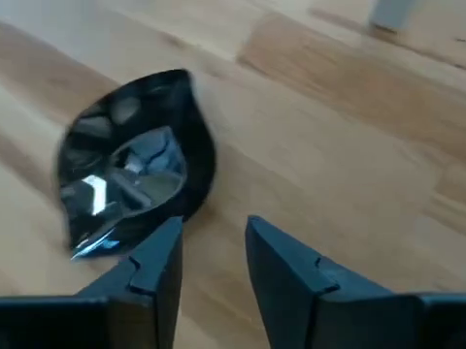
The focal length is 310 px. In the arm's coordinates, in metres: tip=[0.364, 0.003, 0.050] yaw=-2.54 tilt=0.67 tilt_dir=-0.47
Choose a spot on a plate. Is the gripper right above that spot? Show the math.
Plate: at (133, 165)
Spot straight below the gripper: (248, 234)
Offset right in the image ≈ -0.054 m
Offset up in the image ≈ 0.036 m
Image right, in the arm's axes = (cos(yaw), sin(yaw)) = (cos(-2.54), sin(-2.54)) = (-0.824, -0.566)
Image up, in the arm's axes = (-sin(yaw), cos(yaw)) = (0.566, -0.824)
Move = offset right * image right + offset up * image up = -0.054 * (-0.824, -0.566) + 0.036 * (0.566, -0.824) = (0.065, 0.001) m
Goal = tip + move = (0.364, 0.003) + (0.065, 0.001) = (0.429, 0.004) m
Length of the move = sqrt(0.065^2 + 0.001^2) = 0.065 m
Lined up (within 0.02 m)? 0.065 >= 0.02, so no
